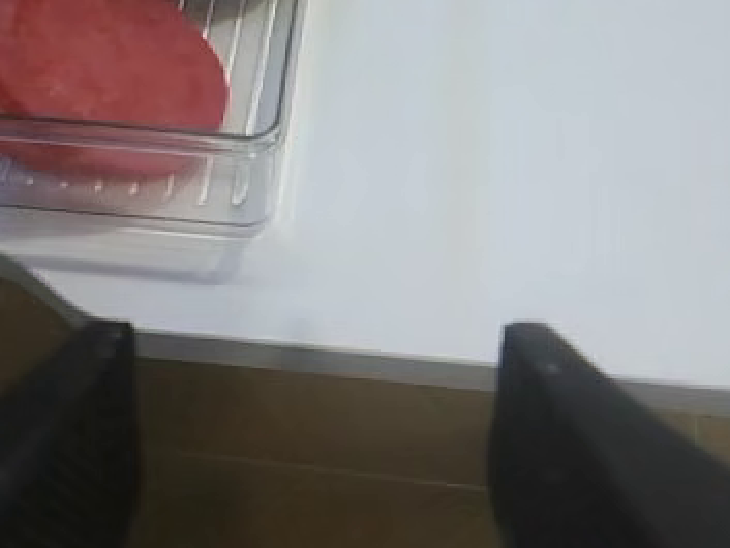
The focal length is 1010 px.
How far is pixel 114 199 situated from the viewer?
311mm

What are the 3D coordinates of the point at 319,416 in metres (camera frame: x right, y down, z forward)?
(-0.050, 0.155, 1.118)

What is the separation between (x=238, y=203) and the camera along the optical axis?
319mm

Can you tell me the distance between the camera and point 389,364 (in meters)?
0.299

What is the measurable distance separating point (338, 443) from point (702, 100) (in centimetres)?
80.2

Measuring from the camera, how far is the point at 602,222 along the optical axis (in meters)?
0.324

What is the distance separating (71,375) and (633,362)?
22.7cm

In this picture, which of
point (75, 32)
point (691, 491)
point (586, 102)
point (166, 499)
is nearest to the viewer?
point (691, 491)

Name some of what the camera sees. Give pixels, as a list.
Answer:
- bin (296,13)

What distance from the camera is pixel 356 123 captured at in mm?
340

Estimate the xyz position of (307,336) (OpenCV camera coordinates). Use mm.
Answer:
(-17, 18, 298)

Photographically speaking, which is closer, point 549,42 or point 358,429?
point 549,42

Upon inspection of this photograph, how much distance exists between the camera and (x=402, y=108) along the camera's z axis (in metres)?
0.344

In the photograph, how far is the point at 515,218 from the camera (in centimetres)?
32.3

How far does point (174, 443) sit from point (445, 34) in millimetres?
815

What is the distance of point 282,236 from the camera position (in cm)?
31.5

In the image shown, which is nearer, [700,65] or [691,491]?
[691,491]
